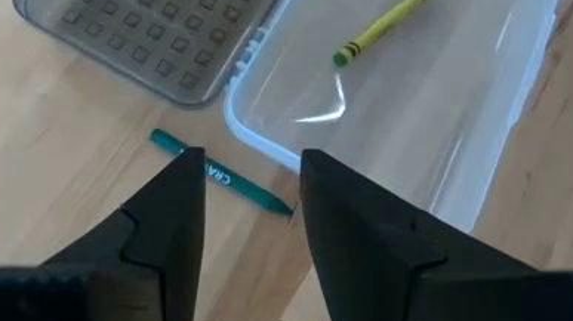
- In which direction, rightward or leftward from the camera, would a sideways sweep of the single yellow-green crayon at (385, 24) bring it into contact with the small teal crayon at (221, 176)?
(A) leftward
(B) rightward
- A
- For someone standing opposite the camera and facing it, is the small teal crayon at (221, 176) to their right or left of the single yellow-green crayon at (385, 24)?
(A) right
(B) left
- A
